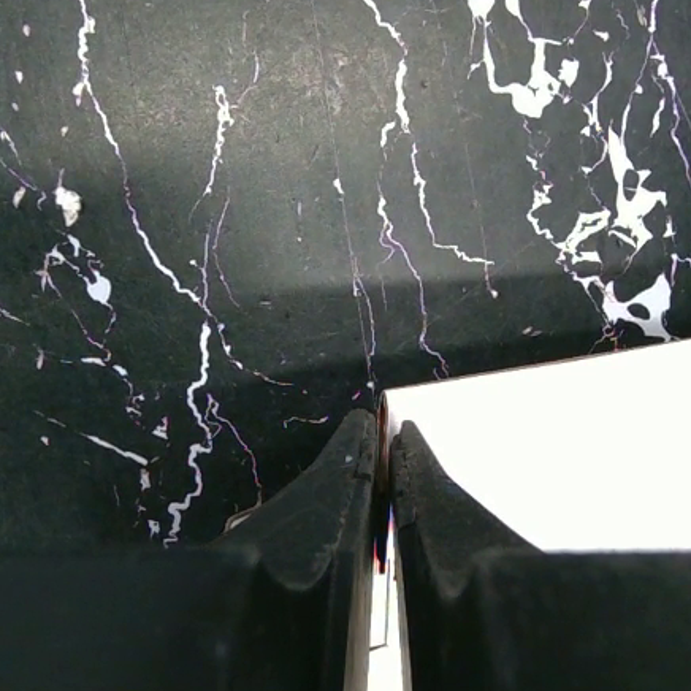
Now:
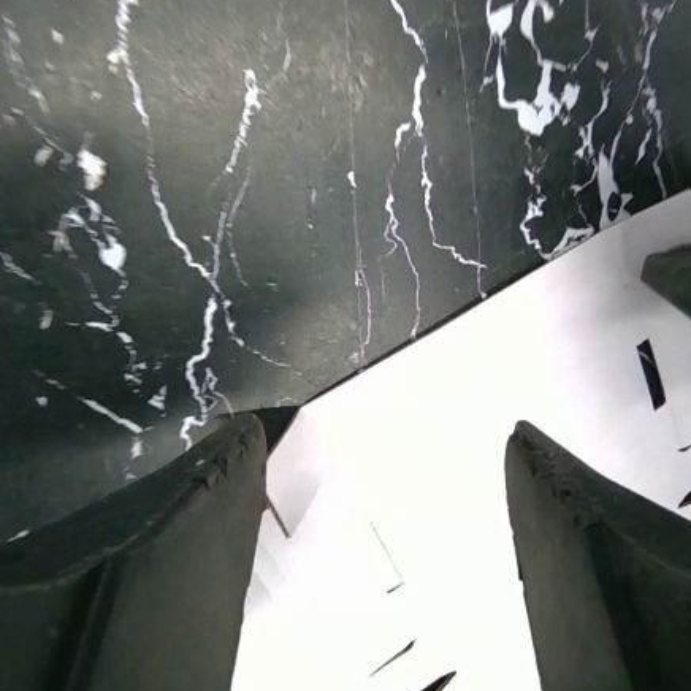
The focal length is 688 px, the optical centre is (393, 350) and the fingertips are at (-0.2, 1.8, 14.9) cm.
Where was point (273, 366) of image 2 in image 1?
[277, 387]
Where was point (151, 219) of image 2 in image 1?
[133, 249]
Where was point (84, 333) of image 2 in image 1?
[80, 370]
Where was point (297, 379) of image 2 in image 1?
[303, 398]
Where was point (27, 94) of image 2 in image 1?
out of view
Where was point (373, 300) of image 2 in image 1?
[374, 309]
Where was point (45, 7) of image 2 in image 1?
[3, 48]
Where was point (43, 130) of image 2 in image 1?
[16, 171]
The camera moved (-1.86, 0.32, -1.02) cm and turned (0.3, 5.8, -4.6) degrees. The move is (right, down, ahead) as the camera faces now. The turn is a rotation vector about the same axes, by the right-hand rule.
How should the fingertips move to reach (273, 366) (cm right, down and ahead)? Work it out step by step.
Match in image 1: (277, 387)
Lens distortion: small
Without the rotation = (277, 387) rotated by (-0.3, -5.8, 4.6) degrees = (201, 379)
Parallax in x = 201 - 273 = -72 px
Pixels from centre = 201 - 393 = -192 px
Depth = (focal length · move right - pixels from centre · move ahead) / parallax = (688 · (-1.86) - (-192) · (-1.02)) / (-72) = (-1279.68 - 195.84) / (-72) = -1475.52 / (-72) = 20.5 cm
Right of the camera = (x - centre x) · depth / focal length = (273 - 393) · 20.5 / 688 = -3.6 cm
Down from the camera = (y - centre y) · depth / focal length = (366 - 350) · 20.5 / 688 = 0.5 cm
Offset = (right, down, depth) - fingertips = (-3.6, 0.5, 20.5) - (-0.2, 1.8, 14.9) = (-3.4, -1.3, 5.6) cm
Between the fingers? no
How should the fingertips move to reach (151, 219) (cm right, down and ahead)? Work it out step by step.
Match in image 1: (133, 249)
Lens distortion: small
Without the rotation = (133, 249) rotated by (-0.3, -5.8, 4.6) degrees = (60, 224)
Parallax in x = 60 - 151 = -91 px
Pixels from centre = 60 - 393 = -333 px
Depth = (focal length · move right - pixels from centre · move ahead) / parallax = (688 · (-1.86) - (-333) · (-1.02)) / (-91) = (-1279.68 - 339.66) / (-91) = -1619.34 / (-91) = 17.8 cm
Right of the camera = (x - centre x) · depth / focal length = (151 - 393) · 17.8 / 688 = -6.3 cm
Down from the camera = (y - centre y) · depth / focal length = (219 - 350) · 17.8 / 688 = -3.4 cm
Offset = (right, down, depth) - fingertips = (-6.3, -3.4, 17.8) - (-0.2, 1.8, 14.9) = (-6.1, -5.2, 2.9) cm
Between the fingers? no
